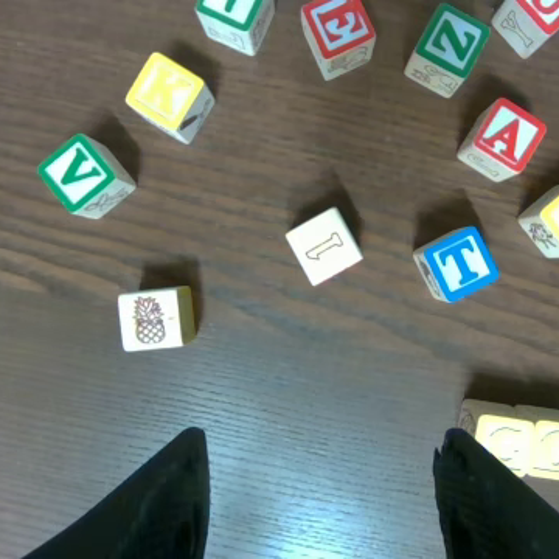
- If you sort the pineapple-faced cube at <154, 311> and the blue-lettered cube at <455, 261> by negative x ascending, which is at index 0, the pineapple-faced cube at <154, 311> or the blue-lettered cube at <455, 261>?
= the blue-lettered cube
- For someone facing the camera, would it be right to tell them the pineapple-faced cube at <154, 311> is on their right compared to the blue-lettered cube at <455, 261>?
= yes
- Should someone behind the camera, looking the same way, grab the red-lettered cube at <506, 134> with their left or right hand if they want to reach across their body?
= left
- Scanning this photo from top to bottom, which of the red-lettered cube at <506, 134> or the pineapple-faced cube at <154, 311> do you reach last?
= the pineapple-faced cube
